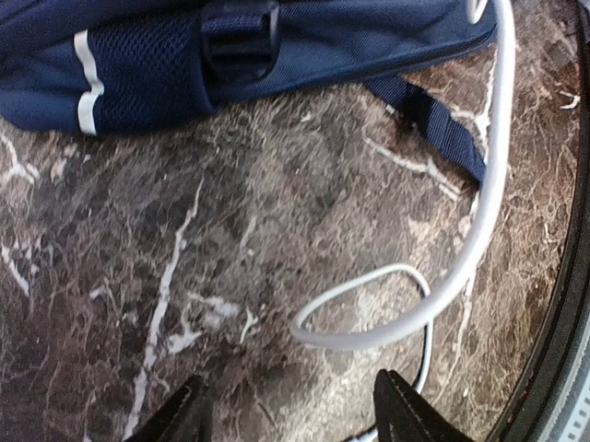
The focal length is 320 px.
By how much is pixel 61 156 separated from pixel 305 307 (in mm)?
176

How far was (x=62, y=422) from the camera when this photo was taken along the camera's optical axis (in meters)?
0.13

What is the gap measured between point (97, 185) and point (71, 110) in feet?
0.15

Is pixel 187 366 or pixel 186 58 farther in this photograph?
pixel 187 366

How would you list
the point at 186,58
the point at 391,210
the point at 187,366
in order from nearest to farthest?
1. the point at 186,58
2. the point at 187,366
3. the point at 391,210

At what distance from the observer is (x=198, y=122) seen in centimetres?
17.4

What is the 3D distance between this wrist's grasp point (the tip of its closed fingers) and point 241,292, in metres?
0.07

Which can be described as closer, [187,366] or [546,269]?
[187,366]

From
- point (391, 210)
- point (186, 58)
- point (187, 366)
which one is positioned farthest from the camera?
point (391, 210)

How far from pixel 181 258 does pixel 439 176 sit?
159 millimetres

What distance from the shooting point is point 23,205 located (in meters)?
0.15

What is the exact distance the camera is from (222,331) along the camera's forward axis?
15.2 cm

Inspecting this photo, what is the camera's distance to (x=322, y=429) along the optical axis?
0.14 m

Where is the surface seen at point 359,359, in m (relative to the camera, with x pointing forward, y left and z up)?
(0.154, -0.039, -0.073)

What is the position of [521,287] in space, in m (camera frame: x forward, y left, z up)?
(0.170, -0.158, -0.044)

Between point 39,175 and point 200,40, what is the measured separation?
0.450 ft

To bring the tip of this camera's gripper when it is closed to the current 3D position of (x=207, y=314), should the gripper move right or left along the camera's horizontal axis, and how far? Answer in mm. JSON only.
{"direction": "left", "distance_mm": 43}

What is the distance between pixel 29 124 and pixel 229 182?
14.1 cm

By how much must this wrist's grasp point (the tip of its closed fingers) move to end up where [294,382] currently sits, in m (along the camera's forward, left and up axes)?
(0.057, -0.001, -0.029)

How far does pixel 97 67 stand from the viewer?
12.9cm

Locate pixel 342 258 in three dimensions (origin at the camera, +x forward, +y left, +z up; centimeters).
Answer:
(16.5, -2.9, -1.9)

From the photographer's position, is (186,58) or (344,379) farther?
(344,379)

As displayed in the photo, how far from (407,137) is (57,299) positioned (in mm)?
233

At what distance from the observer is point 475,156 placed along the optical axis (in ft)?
0.53

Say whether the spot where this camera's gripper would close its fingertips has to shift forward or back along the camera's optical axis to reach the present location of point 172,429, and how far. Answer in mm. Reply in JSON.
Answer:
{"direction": "back", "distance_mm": 32}

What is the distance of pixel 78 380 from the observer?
0.14 m

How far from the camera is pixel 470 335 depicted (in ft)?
0.53
